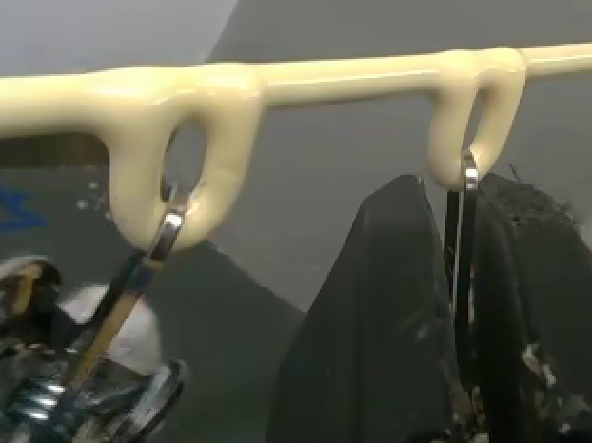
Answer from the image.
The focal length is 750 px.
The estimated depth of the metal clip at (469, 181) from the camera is 9.0 cm.
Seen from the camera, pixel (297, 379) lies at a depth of 7.1 cm.
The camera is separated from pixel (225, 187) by 9.2 cm.
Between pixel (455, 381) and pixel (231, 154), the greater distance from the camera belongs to pixel (231, 154).
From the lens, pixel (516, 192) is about 8.5 cm away.
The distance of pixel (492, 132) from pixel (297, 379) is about 4.8 cm.
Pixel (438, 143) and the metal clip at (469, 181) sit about 0.8 cm from each other.
